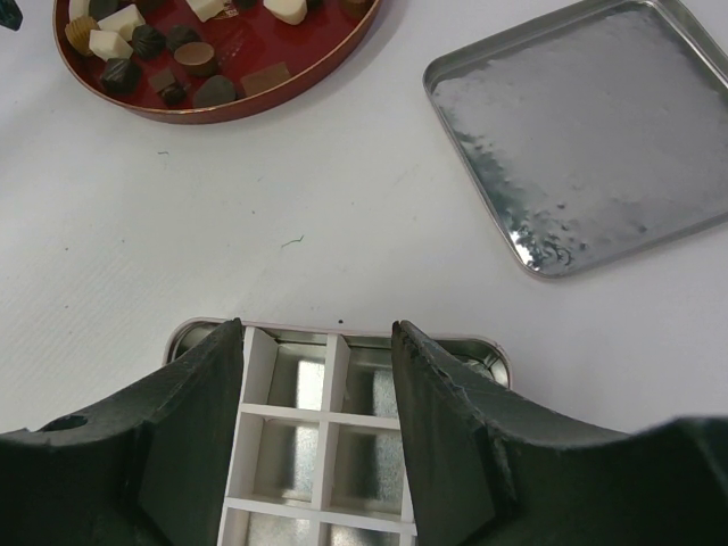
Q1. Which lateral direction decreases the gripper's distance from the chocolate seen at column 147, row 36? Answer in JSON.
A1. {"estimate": "left"}

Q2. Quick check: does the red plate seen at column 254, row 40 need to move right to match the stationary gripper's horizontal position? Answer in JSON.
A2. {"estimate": true}

